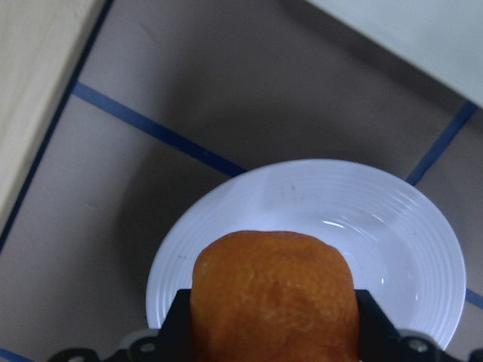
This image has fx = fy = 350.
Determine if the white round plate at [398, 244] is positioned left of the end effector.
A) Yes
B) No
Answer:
B
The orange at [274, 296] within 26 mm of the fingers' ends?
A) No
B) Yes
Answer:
A
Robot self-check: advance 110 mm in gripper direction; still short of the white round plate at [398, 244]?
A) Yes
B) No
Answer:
B
